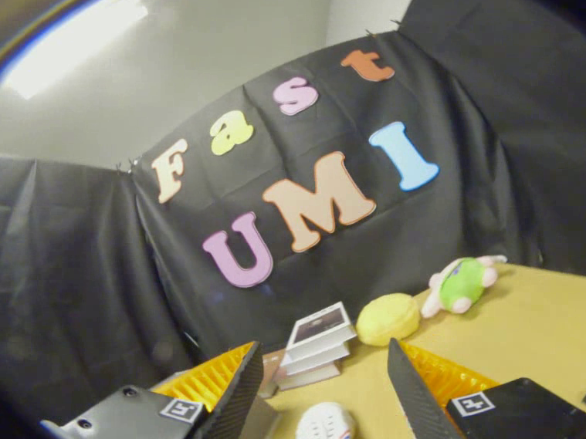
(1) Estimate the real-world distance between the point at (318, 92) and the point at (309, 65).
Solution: about 23.4 centimeters
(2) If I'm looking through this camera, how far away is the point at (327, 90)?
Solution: about 106.6 centimeters
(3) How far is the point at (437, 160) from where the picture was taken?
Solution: about 89.4 centimeters
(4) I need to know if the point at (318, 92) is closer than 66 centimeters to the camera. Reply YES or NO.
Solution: NO
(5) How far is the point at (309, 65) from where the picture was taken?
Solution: about 109.8 centimeters
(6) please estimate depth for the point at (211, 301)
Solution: about 116.9 centimeters
